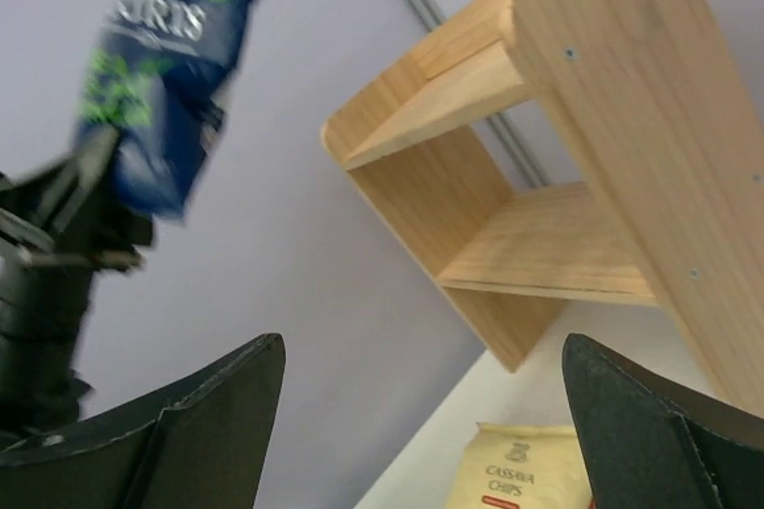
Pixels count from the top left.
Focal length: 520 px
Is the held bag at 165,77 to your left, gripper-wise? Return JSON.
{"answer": true}

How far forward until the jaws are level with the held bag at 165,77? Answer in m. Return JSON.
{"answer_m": 0.212}

